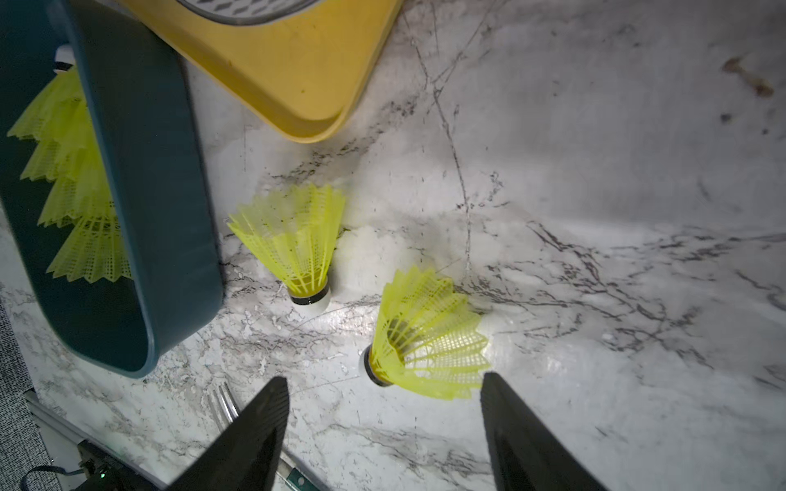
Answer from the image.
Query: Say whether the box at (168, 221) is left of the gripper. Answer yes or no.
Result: yes
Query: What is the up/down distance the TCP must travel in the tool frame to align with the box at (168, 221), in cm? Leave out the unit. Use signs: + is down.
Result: -1.5
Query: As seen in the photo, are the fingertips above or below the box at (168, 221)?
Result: below
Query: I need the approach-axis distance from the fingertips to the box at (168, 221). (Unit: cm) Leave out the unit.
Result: 10.7
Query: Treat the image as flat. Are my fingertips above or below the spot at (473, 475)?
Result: above
